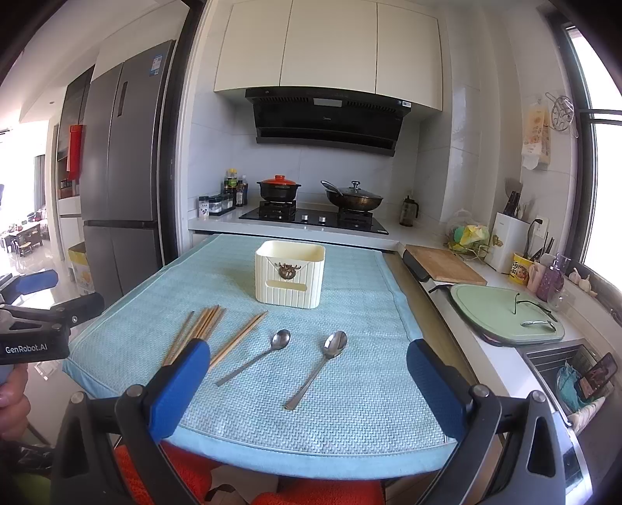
am i right that the light blue mat at (350, 388) is further from camera than pixel (325, 293)
(Y/N)
Answer: N
If you measured straight from the light blue mat at (350, 388) to the green board at (505, 314) with a ruler, what would you get (inches)?
Answer: About 17.8 inches
Please report the distance between the lens and the green board at (505, 314). In inches, please.
Answer: About 17.6 inches
How far away does the cream utensil holder at (290, 274) sit from the point where this was shot (inches)?
Answer: About 21.4 inches
Need depth of the wooden cutting board at (447, 266) from the camera. In inches, please.
Answer: About 28.1 inches
Distance from camera: which is greater, pixel (293, 432) or pixel (364, 173)?
Answer: Pixel (364, 173)
Let me check the distance from pixel (325, 293) to the wooden cutting board at (447, 266). In inches, please.
Answer: About 17.2 inches
How far away from the viewer does pixel (341, 147) sit (inches)?
Answer: About 52.8 inches
